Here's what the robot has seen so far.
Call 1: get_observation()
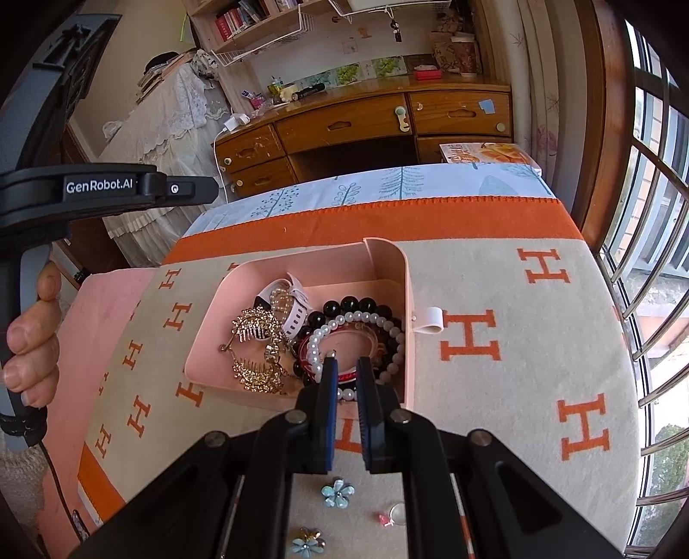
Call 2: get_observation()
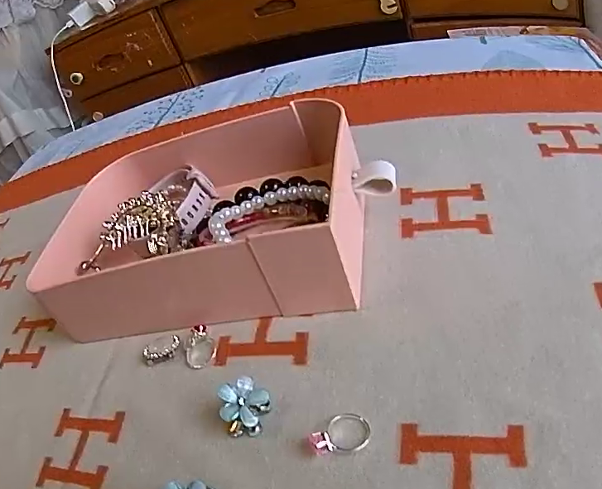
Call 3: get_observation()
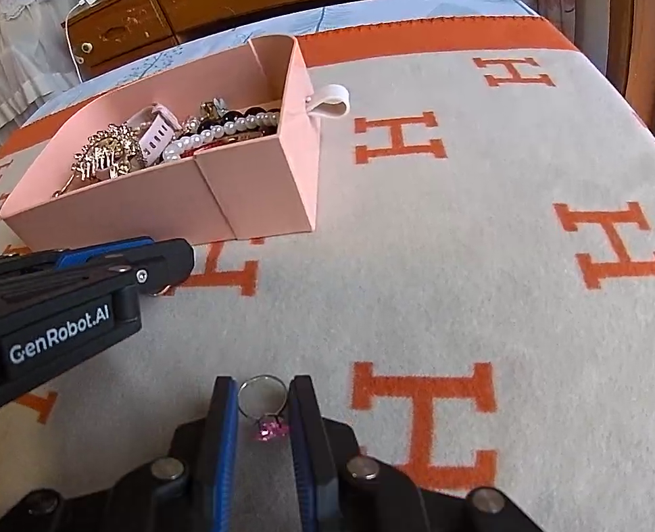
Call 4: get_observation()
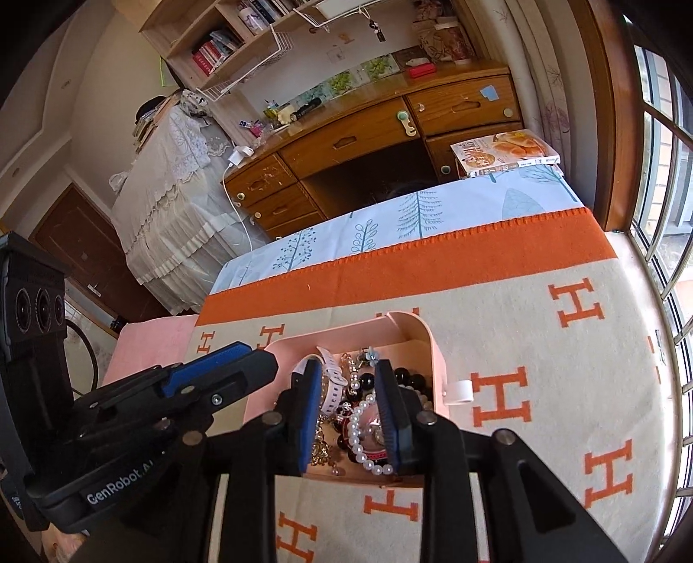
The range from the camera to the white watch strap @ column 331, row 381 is 22 cm.
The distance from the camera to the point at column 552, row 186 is 24 cm.
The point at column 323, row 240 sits 41 cm from the camera.
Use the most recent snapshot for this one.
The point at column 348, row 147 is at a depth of 80 cm.
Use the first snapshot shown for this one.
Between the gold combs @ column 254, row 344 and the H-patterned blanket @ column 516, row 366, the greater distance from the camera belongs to the gold combs.
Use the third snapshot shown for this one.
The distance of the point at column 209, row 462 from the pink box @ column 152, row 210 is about 12 cm.
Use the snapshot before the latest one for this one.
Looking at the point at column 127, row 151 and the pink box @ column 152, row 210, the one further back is the point at column 127, row 151.
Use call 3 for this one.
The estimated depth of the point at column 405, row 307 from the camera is 14 cm.
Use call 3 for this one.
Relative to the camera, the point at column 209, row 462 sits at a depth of 8 cm.
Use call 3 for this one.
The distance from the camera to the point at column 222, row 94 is 26 cm.
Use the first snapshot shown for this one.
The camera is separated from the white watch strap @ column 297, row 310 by 21 cm.
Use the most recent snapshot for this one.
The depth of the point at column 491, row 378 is 18 cm.
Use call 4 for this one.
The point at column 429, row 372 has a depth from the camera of 21 cm.
